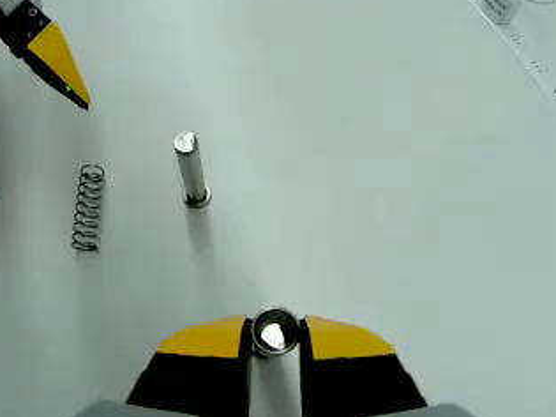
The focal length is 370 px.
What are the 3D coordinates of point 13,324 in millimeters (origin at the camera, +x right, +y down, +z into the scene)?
(-153, 75, 172)

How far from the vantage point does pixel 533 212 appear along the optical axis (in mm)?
236

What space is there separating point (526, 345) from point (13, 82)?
430mm

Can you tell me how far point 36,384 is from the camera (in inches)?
6.33

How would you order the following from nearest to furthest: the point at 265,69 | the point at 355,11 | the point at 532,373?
the point at 532,373
the point at 265,69
the point at 355,11

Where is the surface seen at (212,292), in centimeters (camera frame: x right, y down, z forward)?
(-3.5, 4.6, 19.7)

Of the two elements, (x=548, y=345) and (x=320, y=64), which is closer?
(x=548, y=345)

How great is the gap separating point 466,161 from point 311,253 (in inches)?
5.42

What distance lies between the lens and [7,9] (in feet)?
0.443

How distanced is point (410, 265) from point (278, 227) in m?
0.083

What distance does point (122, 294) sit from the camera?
190 mm

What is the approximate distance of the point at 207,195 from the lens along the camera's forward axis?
21.6 cm

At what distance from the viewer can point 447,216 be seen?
0.750ft

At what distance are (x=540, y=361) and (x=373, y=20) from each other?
1.040ft

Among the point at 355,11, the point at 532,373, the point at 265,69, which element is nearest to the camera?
the point at 532,373

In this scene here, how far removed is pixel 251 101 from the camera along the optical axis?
0.828 ft

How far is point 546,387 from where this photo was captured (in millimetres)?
181

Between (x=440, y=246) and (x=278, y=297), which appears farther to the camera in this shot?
(x=440, y=246)

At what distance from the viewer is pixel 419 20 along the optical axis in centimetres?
31.6

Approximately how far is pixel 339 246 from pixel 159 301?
0.105 metres

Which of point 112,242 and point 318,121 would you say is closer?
point 112,242

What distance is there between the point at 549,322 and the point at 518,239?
2.63 inches

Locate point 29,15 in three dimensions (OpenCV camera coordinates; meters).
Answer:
(-0.132, -0.094, 0.144)
